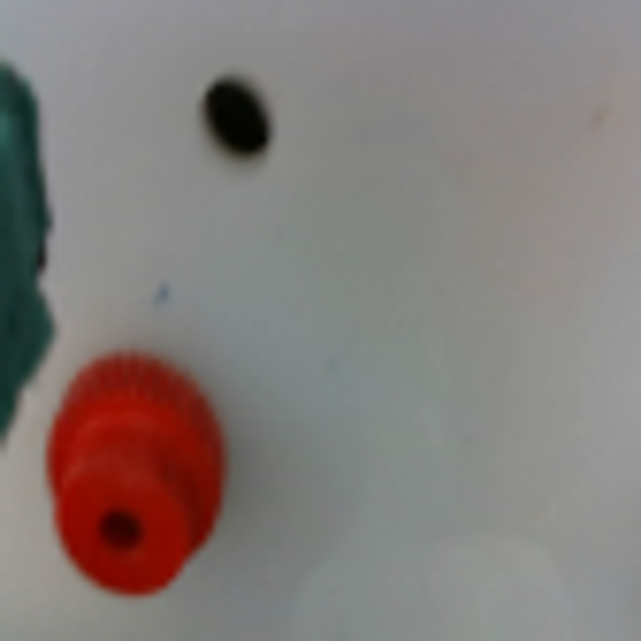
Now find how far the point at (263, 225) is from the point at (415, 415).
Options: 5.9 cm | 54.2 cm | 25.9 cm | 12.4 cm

12.4 cm

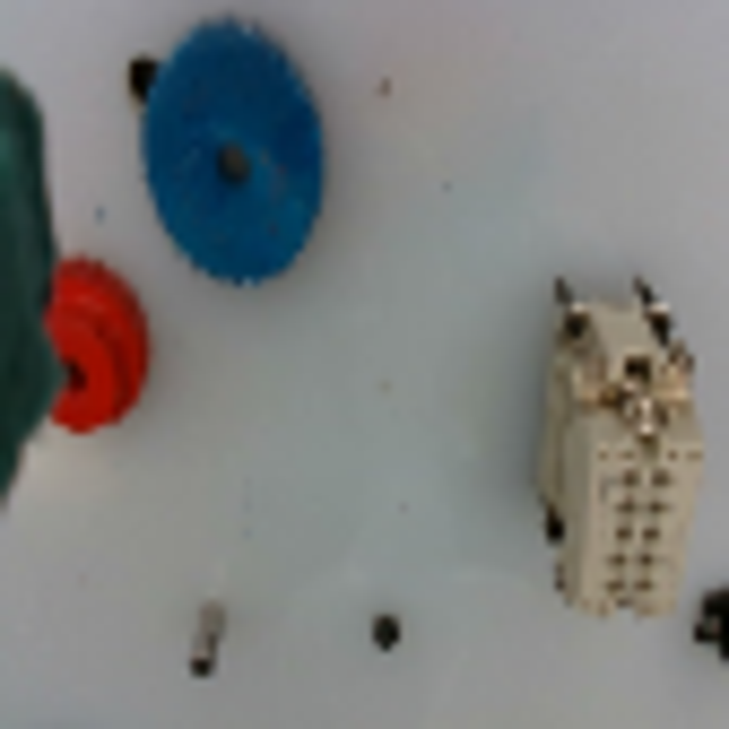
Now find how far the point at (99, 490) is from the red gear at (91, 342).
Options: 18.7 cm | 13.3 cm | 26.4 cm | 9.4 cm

9.4 cm

